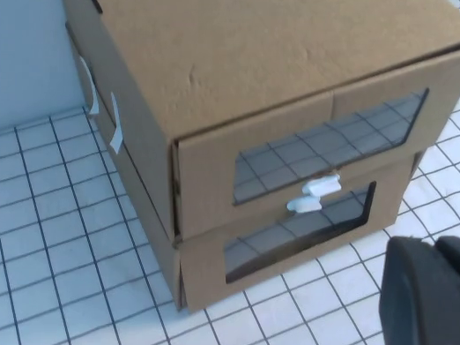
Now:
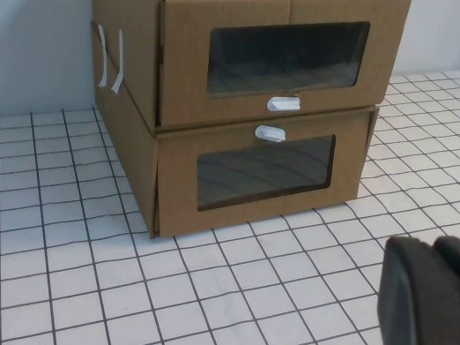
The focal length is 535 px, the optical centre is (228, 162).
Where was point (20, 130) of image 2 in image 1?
[9, 159]
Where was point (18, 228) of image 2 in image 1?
[34, 314]
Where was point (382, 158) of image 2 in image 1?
hidden
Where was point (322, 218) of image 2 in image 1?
[359, 254]
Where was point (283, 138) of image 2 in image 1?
[319, 207]
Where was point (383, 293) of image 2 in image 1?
on the gripper
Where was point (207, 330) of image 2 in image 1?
out of view
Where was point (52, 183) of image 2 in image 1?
[59, 241]
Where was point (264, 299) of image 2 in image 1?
out of view
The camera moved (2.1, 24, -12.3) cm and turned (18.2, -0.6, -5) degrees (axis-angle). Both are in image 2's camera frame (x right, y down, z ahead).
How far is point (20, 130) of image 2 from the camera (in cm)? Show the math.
In image 1: (9, 159)
Lens distortion: small
Without the rotation = (9, 159) rotated by (-18.2, 0.6, 5) degrees = (-1, 314)
Parallax in y = 314 - 130 = 184 px
Pixels from centre = 314 - 162 = 152 px
Depth = (focal length · move down - pixels from centre · move ahead) / parallax = (535 · 24 - 152 · (-12.3)) / 184 = (12840 - (-1869.6)) / 184 = 14709.6 / 184 = 79.9 cm
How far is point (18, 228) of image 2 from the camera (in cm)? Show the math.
In image 1: (34, 314)
Lens distortion: small
Without the rotation = (34, 314) rotated by (-18.2, 0.6, 5) degrees = (-11, 501)
Parallax in y = 501 - 228 = 273 px
Pixels from centre = 501 - 162 = 339 px
Depth = (focal length · move down - pixels from centre · move ahead) / parallax = (535 · 24 - 339 · (-12.3)) / 273 = (12840 - (-4169.7)) / 273 = 17009.7 / 273 = 62.3 cm
